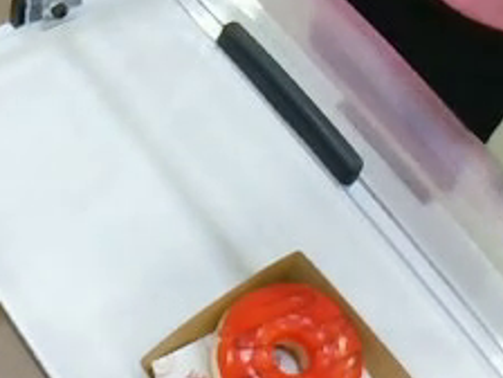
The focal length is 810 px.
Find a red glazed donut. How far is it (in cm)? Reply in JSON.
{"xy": [297, 320], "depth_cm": 47.9}
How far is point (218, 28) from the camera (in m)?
0.38
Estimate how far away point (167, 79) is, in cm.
59.3
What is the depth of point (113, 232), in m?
0.52
